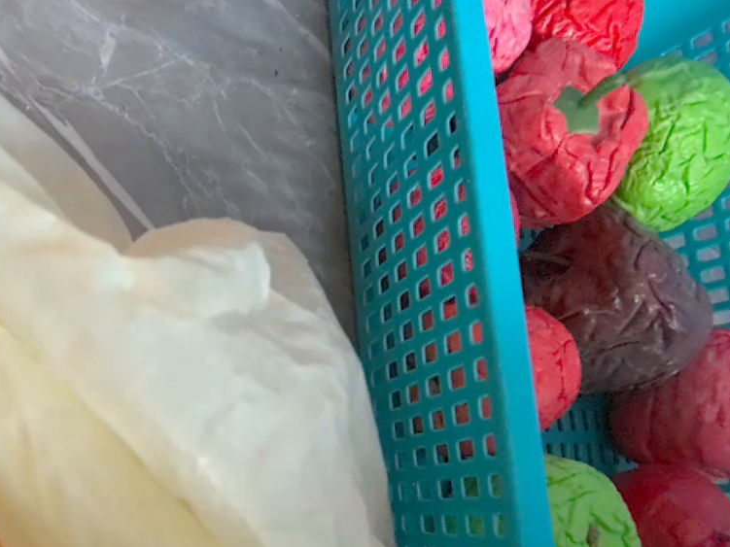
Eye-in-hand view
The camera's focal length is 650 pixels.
Question: Distance of pixel [728, 98] from the lens, in cm? Just the number.
Answer: 35.7

Question: Answer this for the image: pixel [703, 208] closer to the camera than pixel [672, 476]?
Answer: no

Question: depth check: pixel [486, 222] beyond pixel [330, 79]?
Answer: no

Question: How far into the scene is pixel [118, 143], counting from the camera, in cm? Just the number.
Answer: 25.1

Question: Find the distance between pixel [316, 55] and the camera. I need it in cm. Just the number.
Answer: 32.5

Question: Can you measure pixel [703, 208] to pixel [486, 222], in cm? Just the number.
Answer: 20.2

